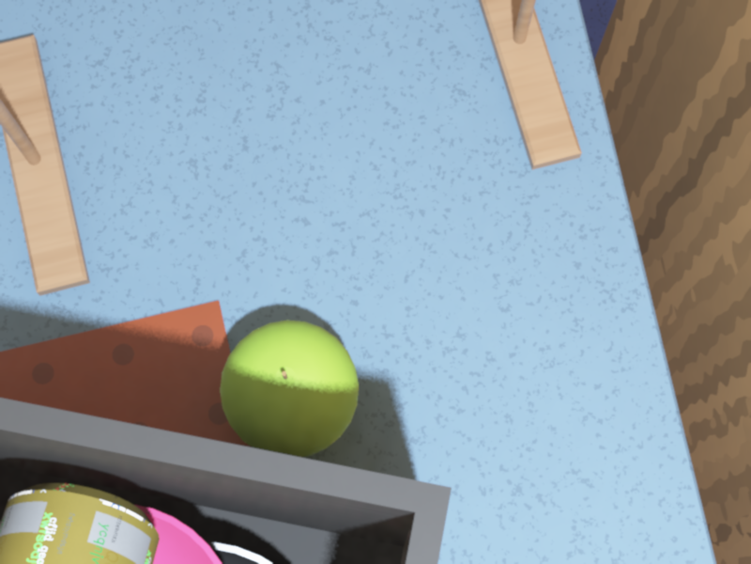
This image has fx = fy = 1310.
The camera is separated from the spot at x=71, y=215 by 76.9 cm.
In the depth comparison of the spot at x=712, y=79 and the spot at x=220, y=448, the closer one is the spot at x=220, y=448.
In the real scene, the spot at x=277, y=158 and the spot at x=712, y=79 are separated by 30.8 cm, point to point.
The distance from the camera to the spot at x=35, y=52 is 79.5 cm.
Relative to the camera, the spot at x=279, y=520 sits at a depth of 71.8 cm.
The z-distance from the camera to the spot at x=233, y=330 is 76.2 cm.
